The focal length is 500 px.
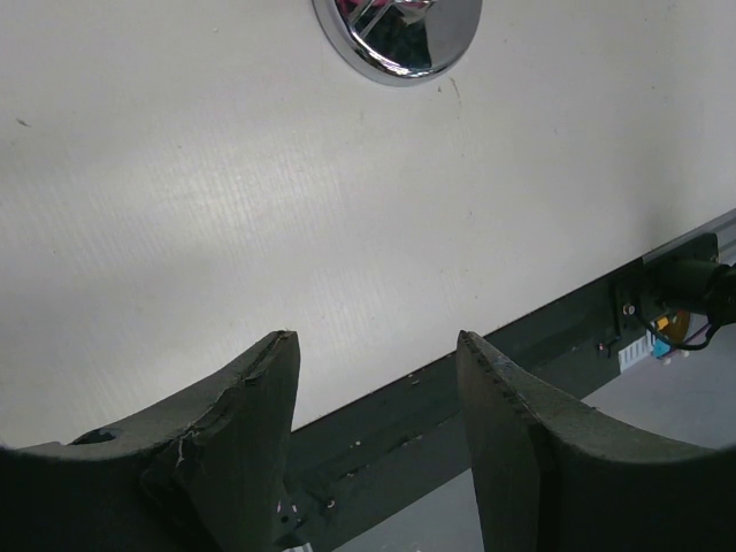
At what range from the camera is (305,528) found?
0.43 meters

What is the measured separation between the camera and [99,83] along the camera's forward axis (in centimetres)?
32.2

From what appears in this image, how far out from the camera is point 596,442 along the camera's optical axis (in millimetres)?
68

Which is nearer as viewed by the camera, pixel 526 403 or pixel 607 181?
pixel 526 403

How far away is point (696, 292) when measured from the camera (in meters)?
0.55

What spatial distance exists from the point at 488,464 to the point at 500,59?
43.0cm

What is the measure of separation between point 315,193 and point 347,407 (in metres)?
0.18

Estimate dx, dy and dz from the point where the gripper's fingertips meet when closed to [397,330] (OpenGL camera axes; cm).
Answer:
(2.3, -2.9, -29.6)

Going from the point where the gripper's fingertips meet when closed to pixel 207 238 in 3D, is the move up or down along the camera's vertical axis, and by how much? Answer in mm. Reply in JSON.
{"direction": "up", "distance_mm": 47}

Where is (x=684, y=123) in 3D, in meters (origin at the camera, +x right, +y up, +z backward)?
(0.375, 0.181, -0.575)

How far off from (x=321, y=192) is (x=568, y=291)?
29.9 cm

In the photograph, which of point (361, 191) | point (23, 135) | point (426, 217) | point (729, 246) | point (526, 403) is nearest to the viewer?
point (526, 403)

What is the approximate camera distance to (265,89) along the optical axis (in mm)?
366

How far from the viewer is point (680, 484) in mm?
42

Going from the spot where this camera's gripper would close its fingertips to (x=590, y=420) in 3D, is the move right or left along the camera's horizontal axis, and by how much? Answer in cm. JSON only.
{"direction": "right", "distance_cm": 3.4}

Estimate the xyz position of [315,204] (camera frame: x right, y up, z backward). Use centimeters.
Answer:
(-4.1, 5.7, -39.5)

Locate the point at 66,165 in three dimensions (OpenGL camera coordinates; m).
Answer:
(-0.192, 0.071, -0.320)

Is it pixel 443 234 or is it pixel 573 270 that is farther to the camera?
pixel 573 270

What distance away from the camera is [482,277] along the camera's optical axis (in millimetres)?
477

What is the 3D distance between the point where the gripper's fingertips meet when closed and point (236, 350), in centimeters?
26.0

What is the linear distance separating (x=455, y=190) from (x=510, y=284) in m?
0.12

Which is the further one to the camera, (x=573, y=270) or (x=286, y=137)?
(x=573, y=270)

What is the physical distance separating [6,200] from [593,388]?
58.1 centimetres

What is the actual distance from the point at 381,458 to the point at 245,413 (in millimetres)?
394

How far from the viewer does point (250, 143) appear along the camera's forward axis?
1.204ft

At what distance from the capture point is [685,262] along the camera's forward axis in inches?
22.41

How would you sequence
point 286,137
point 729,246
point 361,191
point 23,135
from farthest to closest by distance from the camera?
point 729,246, point 361,191, point 286,137, point 23,135
